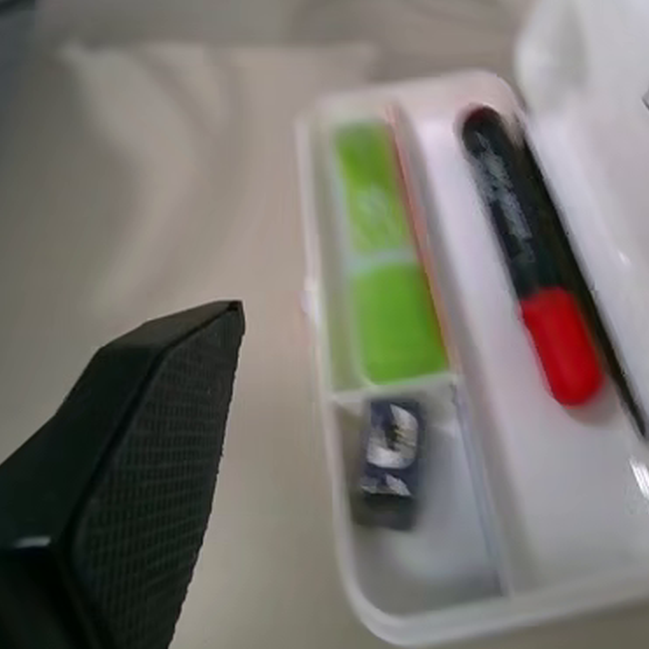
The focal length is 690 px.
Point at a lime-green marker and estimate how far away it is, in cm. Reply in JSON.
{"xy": [397, 333], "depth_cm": 19.9}
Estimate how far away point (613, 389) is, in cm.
18.8
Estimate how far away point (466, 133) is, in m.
0.242
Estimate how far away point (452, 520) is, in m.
0.172
